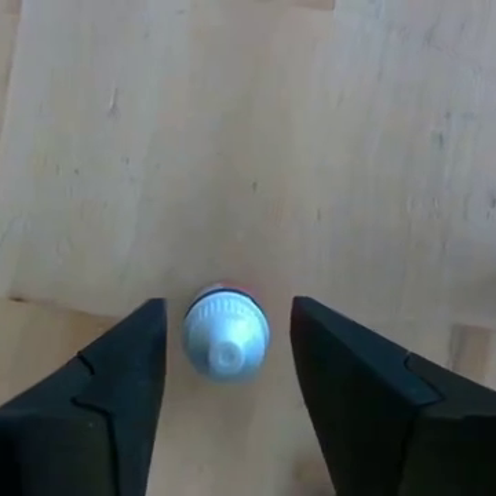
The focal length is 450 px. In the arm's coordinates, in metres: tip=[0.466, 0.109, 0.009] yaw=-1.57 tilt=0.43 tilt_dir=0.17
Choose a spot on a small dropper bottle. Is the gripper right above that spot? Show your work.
Small dropper bottle: at (226, 332)
Going straight down, the gripper lands at: (237, 322)
Offset right in the image ≈ -0.003 m
Offset up in the image ≈ -0.001 m
Image right, in the arm's axes = (cos(yaw), sin(yaw)) = (cos(-1.57), sin(-1.57)) = (0.001, -1.000)
Image up, in the arm's axes = (-sin(yaw), cos(yaw)) = (1.000, 0.001)
Move = offset right × image right + offset up × image up = -0.003 × (0.001, -1.000) + (-0.001) × (1.000, 0.001) = (-0.001, 0.003) m
Goal = tip + move = (0.466, 0.109) + (-0.001, 0.003) = (0.465, 0.112) m
Distance to move = √((-0.001)² + 0.003²) = 0.003 m
Lined up (within 0.02 m)? 0.003 < 0.02, so yes
